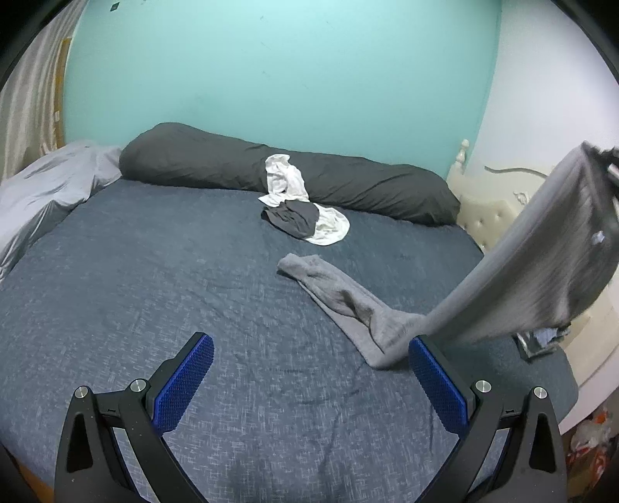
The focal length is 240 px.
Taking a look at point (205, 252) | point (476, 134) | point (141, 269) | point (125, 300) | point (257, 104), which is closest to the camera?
point (125, 300)

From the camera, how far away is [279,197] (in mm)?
971

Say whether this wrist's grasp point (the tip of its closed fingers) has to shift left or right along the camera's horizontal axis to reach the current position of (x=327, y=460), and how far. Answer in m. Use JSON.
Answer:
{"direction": "right", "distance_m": 0.027}

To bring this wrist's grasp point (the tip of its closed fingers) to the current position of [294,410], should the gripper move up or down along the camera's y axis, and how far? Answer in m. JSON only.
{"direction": "down", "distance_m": 0.222}

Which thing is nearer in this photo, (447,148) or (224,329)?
(224,329)

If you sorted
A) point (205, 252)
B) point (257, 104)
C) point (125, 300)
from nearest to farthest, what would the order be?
point (125, 300) → point (205, 252) → point (257, 104)

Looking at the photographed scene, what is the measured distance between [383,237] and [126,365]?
3.233ft

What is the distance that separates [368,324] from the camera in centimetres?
52.2

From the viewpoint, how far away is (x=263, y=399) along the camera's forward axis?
1.185ft

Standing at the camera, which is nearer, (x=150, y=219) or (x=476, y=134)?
(x=150, y=219)

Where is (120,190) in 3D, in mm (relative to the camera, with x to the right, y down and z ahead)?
(-825, -315, 757)

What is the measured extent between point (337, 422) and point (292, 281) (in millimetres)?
372

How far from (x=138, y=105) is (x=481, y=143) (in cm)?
215.0

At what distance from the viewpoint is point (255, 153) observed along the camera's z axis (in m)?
0.991

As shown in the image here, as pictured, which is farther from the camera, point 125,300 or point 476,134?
point 476,134

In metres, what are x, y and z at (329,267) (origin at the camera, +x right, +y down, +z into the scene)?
(0.052, 0.014, 0.624)

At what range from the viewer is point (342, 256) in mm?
794

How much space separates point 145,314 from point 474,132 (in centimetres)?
193.9

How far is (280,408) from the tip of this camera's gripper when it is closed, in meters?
0.314

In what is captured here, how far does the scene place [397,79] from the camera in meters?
0.981

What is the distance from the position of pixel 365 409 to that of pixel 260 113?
51.43 inches

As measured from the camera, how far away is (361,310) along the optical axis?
21.10 inches

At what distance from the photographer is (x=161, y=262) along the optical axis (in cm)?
53.7

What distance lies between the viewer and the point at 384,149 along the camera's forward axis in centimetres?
123.3

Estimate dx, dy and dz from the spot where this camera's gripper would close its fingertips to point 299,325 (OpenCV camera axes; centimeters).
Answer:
(-2.3, 10.4, 37.8)

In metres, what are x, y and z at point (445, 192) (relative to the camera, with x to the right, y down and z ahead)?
(0.768, -0.402, 1.154)

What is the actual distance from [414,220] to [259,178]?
0.820m
